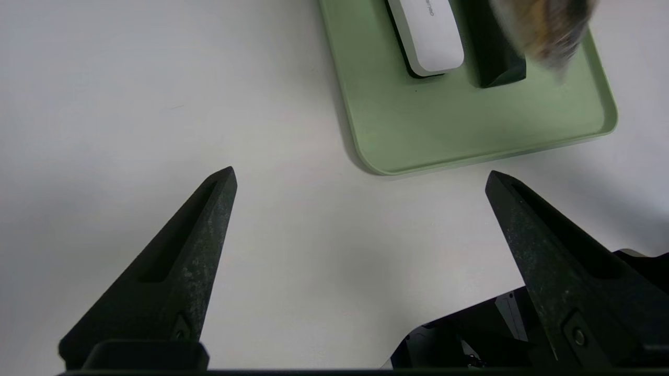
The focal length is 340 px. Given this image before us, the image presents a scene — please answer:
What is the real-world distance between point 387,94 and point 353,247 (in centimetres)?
15.9

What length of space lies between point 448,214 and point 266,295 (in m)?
0.20

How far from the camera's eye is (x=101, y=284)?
242mm

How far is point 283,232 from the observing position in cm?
29.0

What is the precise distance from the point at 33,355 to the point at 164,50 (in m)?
0.24

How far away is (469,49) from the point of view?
15.30 inches

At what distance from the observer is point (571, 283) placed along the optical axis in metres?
0.08

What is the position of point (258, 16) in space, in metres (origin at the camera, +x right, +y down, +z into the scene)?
(-0.072, -0.165, 0.318)

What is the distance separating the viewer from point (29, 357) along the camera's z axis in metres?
0.22

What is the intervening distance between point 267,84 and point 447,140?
19.4 cm

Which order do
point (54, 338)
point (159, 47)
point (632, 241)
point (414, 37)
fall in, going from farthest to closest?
point (632, 241) → point (414, 37) → point (159, 47) → point (54, 338)

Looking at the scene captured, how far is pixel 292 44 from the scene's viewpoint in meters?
0.32

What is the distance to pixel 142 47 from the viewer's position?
0.921ft

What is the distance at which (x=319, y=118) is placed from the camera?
31.9cm

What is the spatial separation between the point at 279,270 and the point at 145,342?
0.742 feet

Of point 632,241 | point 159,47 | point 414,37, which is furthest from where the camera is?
point 632,241

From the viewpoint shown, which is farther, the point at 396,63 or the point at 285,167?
the point at 396,63

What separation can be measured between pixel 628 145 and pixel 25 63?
0.67 m

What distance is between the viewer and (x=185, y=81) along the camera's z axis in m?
0.29

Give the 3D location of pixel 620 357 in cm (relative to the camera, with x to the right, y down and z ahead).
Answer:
(5.8, 3.4, 6.8)

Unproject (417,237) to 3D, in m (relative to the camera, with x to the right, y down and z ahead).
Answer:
(0.081, 0.046, 0.329)

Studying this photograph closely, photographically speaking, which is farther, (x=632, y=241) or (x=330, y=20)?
(x=632, y=241)

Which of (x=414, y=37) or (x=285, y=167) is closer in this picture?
(x=285, y=167)
